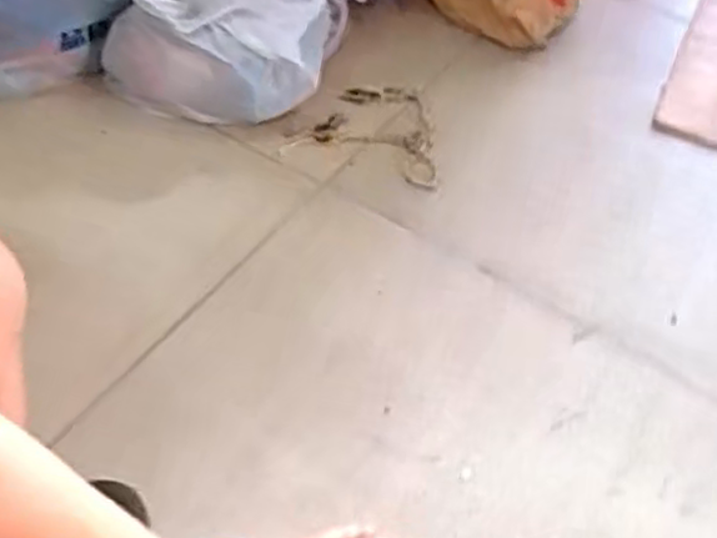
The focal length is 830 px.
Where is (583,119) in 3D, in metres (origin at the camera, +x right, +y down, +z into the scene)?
(0.309, -0.205, 1.098)

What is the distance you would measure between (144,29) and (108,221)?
0.24 meters

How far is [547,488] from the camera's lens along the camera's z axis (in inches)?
32.01

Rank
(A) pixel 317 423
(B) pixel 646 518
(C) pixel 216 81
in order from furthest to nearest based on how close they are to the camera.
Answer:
(C) pixel 216 81, (A) pixel 317 423, (B) pixel 646 518

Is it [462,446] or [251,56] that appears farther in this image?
[251,56]

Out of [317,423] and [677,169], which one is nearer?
[317,423]

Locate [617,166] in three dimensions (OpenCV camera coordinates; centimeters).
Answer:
(33.9, -13.3, 104.7)

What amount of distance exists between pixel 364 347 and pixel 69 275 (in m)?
0.34

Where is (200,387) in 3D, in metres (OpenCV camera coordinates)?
(-0.158, 0.119, 0.911)

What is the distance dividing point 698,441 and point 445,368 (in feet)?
0.87

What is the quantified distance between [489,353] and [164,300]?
361 millimetres

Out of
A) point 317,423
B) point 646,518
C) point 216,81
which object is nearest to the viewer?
point 646,518

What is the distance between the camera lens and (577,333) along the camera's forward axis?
2.980 ft

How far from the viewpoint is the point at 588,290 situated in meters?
0.94

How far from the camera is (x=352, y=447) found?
859 millimetres

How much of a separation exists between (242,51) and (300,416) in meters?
0.45

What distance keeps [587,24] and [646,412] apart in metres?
0.64

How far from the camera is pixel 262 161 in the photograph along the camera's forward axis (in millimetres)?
1081

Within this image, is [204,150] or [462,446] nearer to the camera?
[462,446]

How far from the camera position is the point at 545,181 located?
103.3cm

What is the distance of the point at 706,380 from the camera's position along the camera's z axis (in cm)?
85.8

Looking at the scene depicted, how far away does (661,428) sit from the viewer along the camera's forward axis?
831 millimetres

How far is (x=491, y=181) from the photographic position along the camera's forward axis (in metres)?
1.04
